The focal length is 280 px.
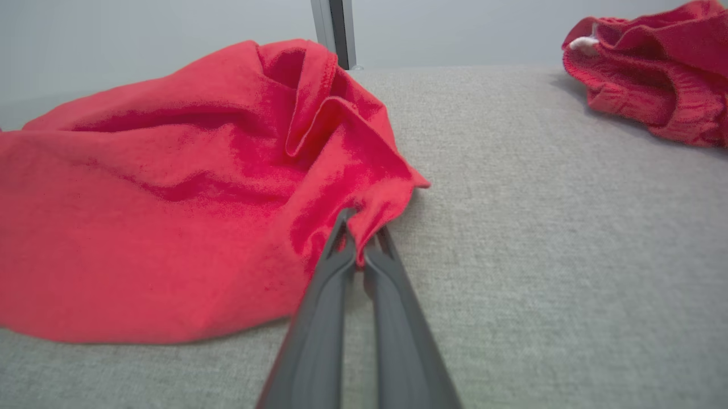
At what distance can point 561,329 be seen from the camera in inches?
4.03

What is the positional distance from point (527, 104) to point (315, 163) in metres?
0.190

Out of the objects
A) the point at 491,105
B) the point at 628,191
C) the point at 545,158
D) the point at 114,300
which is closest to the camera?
the point at 114,300

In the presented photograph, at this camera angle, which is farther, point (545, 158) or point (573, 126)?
point (573, 126)

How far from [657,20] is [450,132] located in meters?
0.145

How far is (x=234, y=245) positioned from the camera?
0.429ft

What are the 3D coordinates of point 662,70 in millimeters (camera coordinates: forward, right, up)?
(167, 192, 99)

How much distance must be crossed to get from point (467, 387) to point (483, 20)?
2.244ft

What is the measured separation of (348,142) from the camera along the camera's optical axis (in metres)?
0.132

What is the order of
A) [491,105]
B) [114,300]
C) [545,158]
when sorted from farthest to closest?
1. [491,105]
2. [545,158]
3. [114,300]

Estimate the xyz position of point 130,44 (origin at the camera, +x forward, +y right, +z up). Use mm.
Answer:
(609, -540, 413)

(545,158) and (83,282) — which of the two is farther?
(545,158)

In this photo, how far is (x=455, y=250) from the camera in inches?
4.98

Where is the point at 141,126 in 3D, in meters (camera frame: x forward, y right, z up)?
(0.151, -0.126, 0.055)

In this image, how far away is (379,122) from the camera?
14.7 centimetres

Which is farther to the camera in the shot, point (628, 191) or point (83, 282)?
point (628, 191)

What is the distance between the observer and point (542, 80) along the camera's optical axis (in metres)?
0.256

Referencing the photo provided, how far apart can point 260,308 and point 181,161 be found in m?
0.095

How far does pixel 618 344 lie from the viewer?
0.098 metres

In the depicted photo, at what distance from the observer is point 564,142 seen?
0.178 meters

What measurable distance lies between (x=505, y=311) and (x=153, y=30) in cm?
84.5

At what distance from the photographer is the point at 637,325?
101 mm

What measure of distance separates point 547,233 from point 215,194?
16.9 cm
